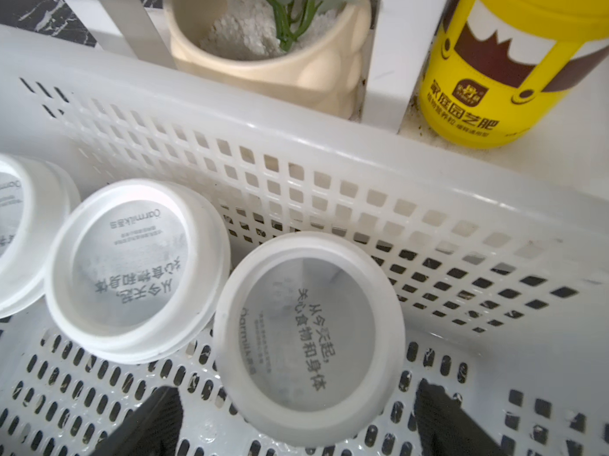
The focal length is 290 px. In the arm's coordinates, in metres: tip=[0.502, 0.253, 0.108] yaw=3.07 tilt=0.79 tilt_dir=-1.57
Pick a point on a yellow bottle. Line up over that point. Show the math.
Yellow bottle: pixel (531, 25)
Where the gripper would land: (301, 397)
Offset right in the picture ≈ 0.089 m
Offset up in the picture ≈ 0.125 m
Picture right, in the arm's axes = (cos(yaw), sin(yaw)) = (cos(3.07), sin(3.07)) = (-0.997, 0.072)
Picture up, in the arm's axes = (-sin(yaw), cos(yaw)) = (-0.072, -0.997)
Move = offset right × picture right + offset up × picture up = 0.089 × (-0.997, 0.072) + 0.125 × (-0.072, -0.997) = (-0.098, -0.118) m
Goal = tip + move = (0.502, 0.253) + (-0.098, -0.118) = (0.404, 0.135) m
Length of the move = √((-0.098)² + (-0.118)²) = 0.153 m
Lined up to begin with (within 0.02 m)? 0.153 ≥ 0.02, so no
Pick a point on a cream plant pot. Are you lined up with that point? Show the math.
Cream plant pot: pixel (313, 77)
Where the gripper would land: (301, 397)
Offset right in the picture ≈ 0.006 m
Offset up in the picture ≈ 0.118 m
Picture right, in the arm's axes = (cos(yaw), sin(yaw)) = (cos(3.07), sin(3.07)) = (-0.997, 0.072)
Picture up, in the arm's axes = (-sin(yaw), cos(yaw)) = (-0.072, -0.997)
Move = offset right × picture right + offset up × picture up = 0.006 × (-0.997, 0.072) + 0.118 × (-0.072, -0.997) = (-0.014, -0.117) m
Goal = tip + move = (0.502, 0.253) + (-0.014, -0.117) = (0.488, 0.136) m
Length of the move = √((-0.014)² + (-0.117)²) = 0.118 m
Lined up (within 0.02 m)? 0.118 ≥ 0.02, so no
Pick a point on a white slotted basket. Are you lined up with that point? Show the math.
White slotted basket: pixel (566, 299)
Where the gripper would land: (301, 397)
Offset right in the picture ≈ 0.098 m
Offset up in the picture ≈ 0.031 m
Picture right, in the arm's axes = (cos(yaw), sin(yaw)) = (cos(3.07), sin(3.07)) = (-0.997, 0.072)
Picture up, in the arm's axes = (-sin(yaw), cos(yaw)) = (-0.072, -0.997)
Move = offset right × picture right + offset up × picture up = 0.098 × (-0.997, 0.072) + 0.031 × (-0.072, -0.997) = (-0.100, -0.024) m
Goal = tip + move = (0.502, 0.253) + (-0.100, -0.024) = (0.402, 0.229) m
Length of the move = √((-0.100)² + (-0.024)²) = 0.103 m
Lined up (within 0.02 m)? 0.103 ≥ 0.02, so no
